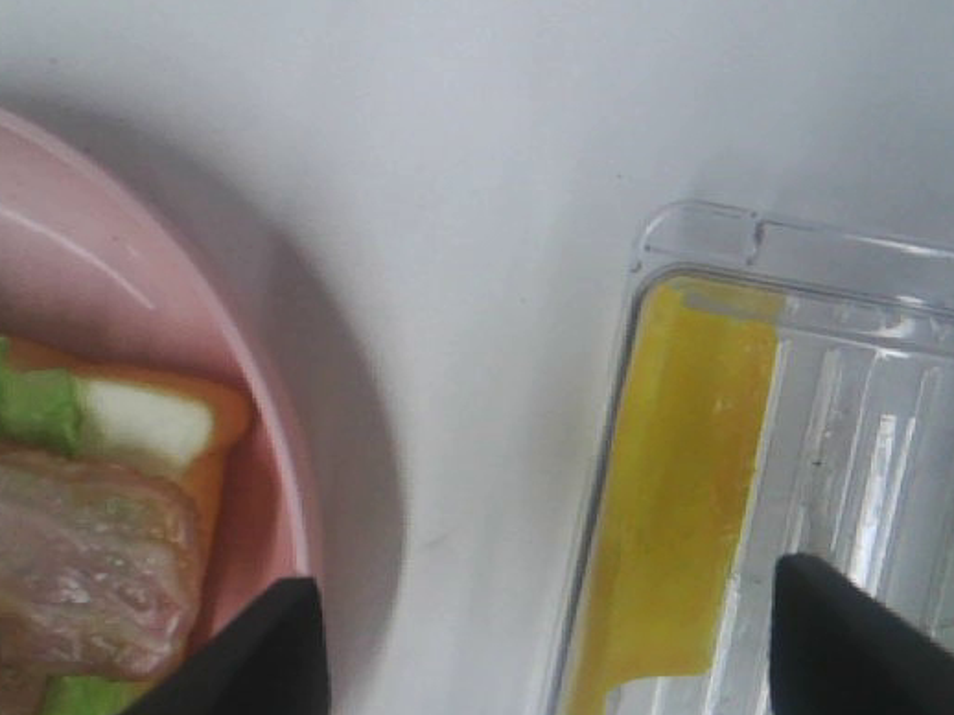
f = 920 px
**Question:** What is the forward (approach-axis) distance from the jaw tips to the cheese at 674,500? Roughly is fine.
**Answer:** 8 centimeters

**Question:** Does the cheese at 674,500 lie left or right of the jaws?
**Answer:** right

